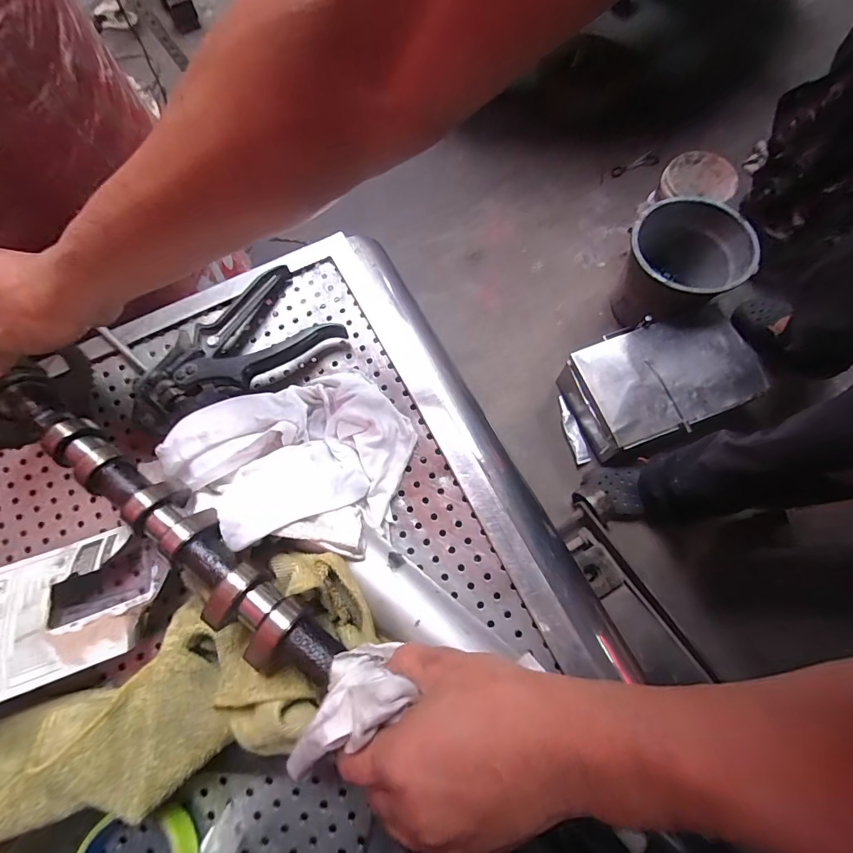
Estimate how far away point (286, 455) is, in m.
0.31
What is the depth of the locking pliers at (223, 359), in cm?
41.1
